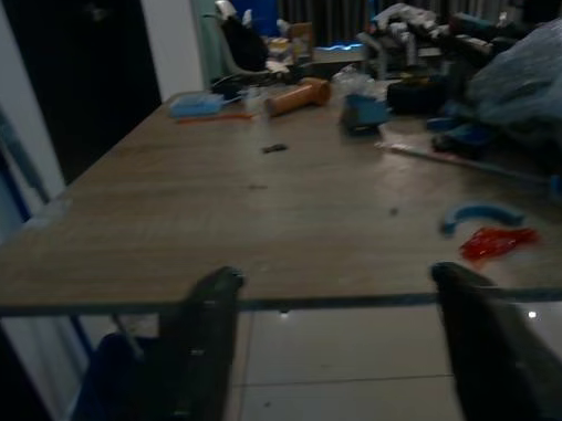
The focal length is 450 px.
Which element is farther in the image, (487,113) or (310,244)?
(487,113)

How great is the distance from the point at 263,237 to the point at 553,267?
0.228 metres

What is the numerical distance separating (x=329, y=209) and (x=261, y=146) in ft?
0.732

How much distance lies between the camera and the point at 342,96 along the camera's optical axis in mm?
832

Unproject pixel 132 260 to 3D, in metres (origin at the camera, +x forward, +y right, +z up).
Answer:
(0.382, -0.122, -0.041)

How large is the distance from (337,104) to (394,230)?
1.546 feet

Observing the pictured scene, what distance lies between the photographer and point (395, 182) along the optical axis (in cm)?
47.4

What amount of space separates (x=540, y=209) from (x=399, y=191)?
12.9 cm

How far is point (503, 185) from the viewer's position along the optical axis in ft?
1.459

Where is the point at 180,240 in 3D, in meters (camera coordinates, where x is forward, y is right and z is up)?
(0.404, -0.087, -0.026)

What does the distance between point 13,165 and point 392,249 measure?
856mm

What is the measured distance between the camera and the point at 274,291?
322mm

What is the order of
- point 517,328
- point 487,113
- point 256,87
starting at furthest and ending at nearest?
point 256,87 → point 487,113 → point 517,328

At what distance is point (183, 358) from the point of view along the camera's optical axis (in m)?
0.075

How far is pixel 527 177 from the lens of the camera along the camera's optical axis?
0.445 m

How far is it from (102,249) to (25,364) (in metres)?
0.683

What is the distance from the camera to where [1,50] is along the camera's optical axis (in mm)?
923

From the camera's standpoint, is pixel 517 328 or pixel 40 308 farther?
pixel 40 308

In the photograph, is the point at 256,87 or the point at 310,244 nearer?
the point at 310,244

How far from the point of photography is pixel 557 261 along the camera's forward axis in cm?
32.5

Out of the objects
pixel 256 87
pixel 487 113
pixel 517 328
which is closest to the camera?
pixel 517 328

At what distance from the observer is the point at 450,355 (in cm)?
9.7

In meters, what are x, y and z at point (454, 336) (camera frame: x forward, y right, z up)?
(0.095, 0.037, -0.027)
